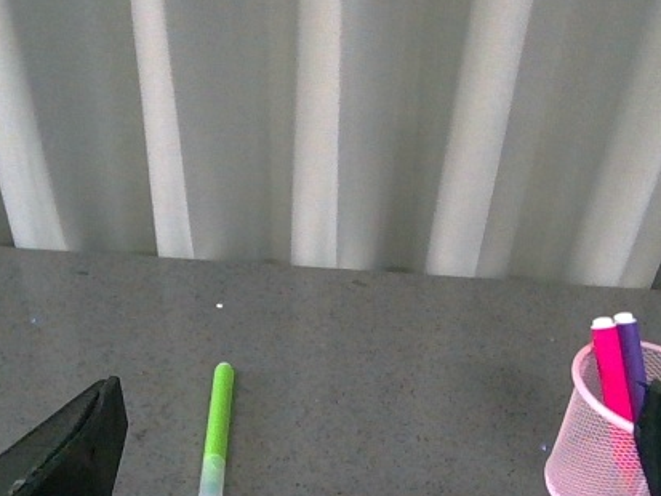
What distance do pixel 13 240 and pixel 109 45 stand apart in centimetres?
25.8

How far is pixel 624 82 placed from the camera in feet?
1.974

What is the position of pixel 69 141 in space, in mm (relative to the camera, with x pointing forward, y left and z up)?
(641, 264, 107)

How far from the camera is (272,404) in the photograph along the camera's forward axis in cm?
49.5

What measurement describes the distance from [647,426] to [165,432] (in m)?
0.415

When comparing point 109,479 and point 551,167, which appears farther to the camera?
point 551,167

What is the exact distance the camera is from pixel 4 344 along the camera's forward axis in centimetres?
54.1

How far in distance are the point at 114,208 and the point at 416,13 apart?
0.379 meters

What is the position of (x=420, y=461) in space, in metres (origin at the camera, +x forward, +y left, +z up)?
(0.451, -0.064, -0.152)

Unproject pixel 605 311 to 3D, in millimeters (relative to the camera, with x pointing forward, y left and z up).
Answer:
(640, -275, -64)

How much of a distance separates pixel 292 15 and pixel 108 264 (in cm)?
31.4

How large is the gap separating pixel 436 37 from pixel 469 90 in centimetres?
5.7

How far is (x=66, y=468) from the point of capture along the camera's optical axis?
7.8 cm

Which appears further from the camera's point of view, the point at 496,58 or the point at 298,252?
the point at 298,252

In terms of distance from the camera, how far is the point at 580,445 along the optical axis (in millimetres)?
395

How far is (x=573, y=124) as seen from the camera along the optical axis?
632mm

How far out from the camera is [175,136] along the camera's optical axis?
0.600 metres

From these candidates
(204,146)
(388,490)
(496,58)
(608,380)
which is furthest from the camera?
(204,146)

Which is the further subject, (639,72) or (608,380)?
(639,72)

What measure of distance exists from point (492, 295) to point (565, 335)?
8.5cm

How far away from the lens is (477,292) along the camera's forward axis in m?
0.657

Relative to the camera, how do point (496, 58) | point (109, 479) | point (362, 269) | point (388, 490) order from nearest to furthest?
point (109, 479) → point (388, 490) → point (496, 58) → point (362, 269)

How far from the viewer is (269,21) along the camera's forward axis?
59.0 cm
